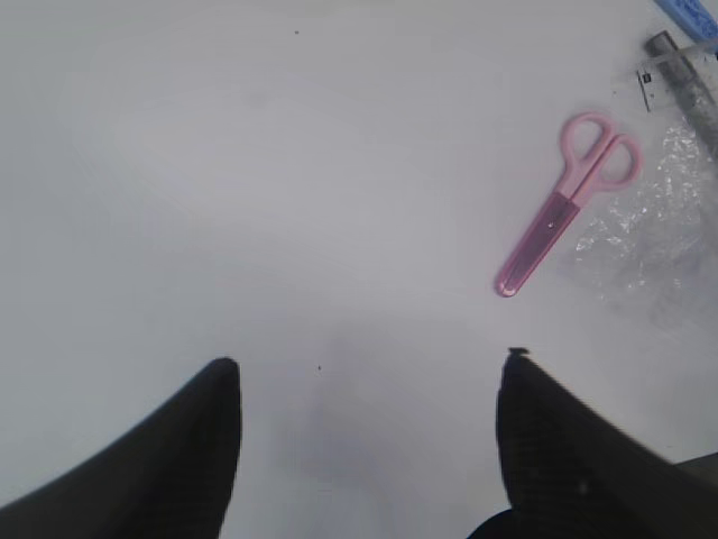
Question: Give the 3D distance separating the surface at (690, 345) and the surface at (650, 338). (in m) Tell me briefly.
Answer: Best guess: 0.028 m.

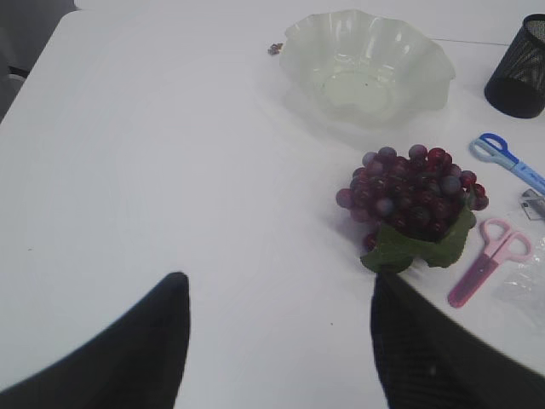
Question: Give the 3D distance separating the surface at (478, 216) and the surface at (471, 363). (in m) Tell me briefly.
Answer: Best guess: 0.418 m.

